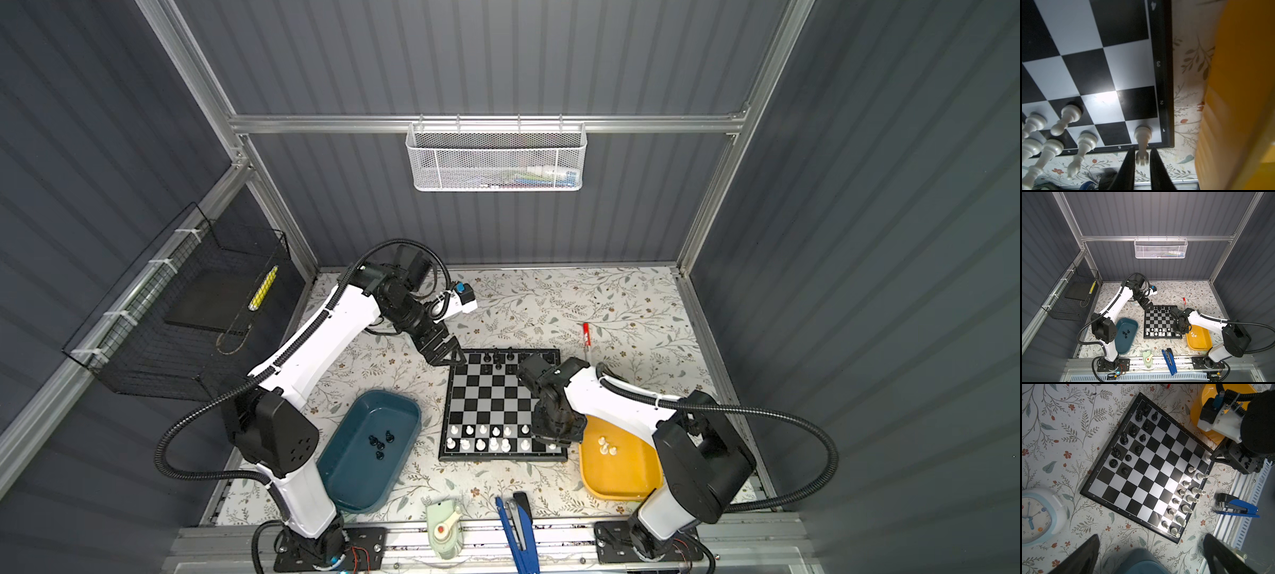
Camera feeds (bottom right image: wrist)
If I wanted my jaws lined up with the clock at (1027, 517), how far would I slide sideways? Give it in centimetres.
Around 24.2 cm to the left.
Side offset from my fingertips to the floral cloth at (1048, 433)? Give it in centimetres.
Maybe 23.3 cm to the left.
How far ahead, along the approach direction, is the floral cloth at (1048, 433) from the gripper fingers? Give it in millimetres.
Looks like 204 mm.
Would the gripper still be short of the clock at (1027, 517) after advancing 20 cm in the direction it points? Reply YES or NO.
NO.
